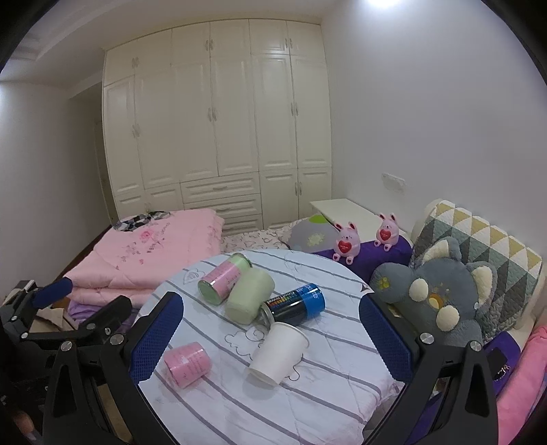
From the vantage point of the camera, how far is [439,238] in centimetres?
71.4

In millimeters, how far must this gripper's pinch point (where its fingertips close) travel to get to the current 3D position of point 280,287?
375

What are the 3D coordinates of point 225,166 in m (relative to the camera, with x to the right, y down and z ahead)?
(-0.432, -0.653, 1.943)

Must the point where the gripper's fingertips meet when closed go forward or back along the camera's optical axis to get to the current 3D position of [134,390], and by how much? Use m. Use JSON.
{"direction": "back", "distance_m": 0.089}

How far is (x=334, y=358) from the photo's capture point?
0.986 ft

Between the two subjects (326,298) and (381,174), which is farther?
(381,174)

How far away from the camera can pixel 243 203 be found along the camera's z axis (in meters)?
2.114

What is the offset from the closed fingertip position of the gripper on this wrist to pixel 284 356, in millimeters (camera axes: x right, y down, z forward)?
(20, 140, 139)

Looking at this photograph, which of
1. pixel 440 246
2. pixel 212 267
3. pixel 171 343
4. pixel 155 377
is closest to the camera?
pixel 155 377

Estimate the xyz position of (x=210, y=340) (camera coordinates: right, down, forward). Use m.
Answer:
(-0.113, 0.201, 0.354)

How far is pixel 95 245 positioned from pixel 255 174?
156.9 centimetres

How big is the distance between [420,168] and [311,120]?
4.221 ft

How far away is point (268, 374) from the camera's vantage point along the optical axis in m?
0.245

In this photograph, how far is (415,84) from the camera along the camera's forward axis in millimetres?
787

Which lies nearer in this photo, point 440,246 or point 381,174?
point 440,246

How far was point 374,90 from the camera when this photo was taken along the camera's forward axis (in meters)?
1.161

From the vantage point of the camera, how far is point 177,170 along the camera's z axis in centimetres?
185.4

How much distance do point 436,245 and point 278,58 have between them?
210.7 centimetres

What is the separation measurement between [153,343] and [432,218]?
1.086 m

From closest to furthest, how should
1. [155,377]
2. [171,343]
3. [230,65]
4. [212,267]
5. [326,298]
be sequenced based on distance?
[155,377] < [171,343] < [326,298] < [212,267] < [230,65]

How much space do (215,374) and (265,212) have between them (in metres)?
1.970

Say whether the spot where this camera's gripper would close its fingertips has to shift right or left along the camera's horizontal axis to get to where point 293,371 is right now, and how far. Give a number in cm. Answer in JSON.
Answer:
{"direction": "right", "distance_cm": 3.7}

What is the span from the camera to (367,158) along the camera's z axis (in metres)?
1.505

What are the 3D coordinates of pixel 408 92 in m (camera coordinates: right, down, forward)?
(0.860, -0.882, 0.875)

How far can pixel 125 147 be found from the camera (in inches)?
63.96

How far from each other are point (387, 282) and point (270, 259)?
522 millimetres
